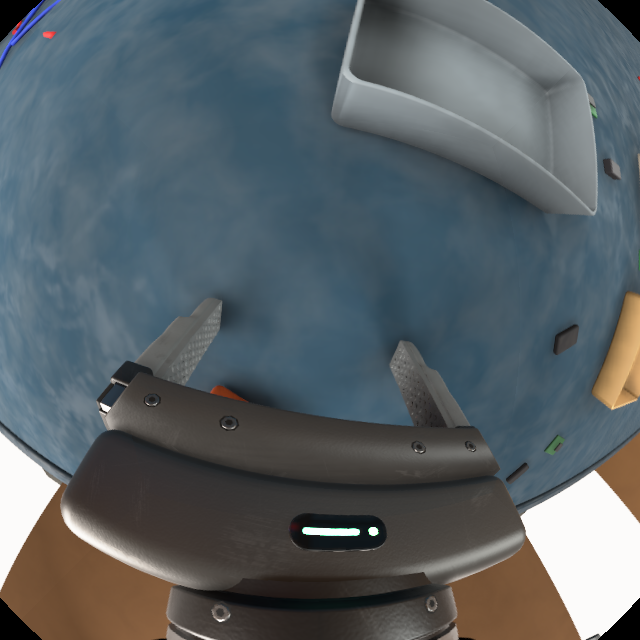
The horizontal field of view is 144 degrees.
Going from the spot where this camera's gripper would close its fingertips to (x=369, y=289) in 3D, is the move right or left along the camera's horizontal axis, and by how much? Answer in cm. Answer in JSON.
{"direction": "right", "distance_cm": 3.4}

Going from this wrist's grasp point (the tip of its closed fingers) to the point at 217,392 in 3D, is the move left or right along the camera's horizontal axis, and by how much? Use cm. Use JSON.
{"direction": "left", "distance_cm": 6.0}

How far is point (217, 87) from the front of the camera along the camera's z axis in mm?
100

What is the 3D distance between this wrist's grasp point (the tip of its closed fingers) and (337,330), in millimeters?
16

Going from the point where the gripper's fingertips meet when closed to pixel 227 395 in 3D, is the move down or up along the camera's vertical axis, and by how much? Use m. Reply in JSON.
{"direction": "down", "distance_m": 0.040}

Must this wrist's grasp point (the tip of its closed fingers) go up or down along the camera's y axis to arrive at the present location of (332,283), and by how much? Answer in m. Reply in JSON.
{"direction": "up", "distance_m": 0.030}

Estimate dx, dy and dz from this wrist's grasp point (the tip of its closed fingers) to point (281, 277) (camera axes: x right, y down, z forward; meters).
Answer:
(-0.016, -0.033, -0.011)

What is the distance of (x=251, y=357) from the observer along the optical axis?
0.513ft

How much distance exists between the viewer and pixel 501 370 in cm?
17.5

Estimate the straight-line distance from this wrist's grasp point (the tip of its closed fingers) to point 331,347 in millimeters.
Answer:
16

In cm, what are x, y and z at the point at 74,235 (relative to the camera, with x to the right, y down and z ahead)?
(-18.2, -6.3, 11.9)

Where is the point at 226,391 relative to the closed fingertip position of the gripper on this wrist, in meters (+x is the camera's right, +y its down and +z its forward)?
(-0.056, 0.038, 0.004)

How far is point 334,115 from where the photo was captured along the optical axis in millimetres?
105

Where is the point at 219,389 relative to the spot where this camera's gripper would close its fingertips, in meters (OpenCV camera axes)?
(-0.060, 0.036, 0.001)

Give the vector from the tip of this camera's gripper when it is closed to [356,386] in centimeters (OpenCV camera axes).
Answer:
(3.0, 3.6, 1.5)

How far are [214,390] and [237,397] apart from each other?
0.02 meters

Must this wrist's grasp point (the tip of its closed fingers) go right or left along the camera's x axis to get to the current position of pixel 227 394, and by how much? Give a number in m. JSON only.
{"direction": "left", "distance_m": 0.055}

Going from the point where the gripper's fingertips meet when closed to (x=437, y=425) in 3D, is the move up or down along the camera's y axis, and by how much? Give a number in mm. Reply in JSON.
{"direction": "down", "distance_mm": 37}
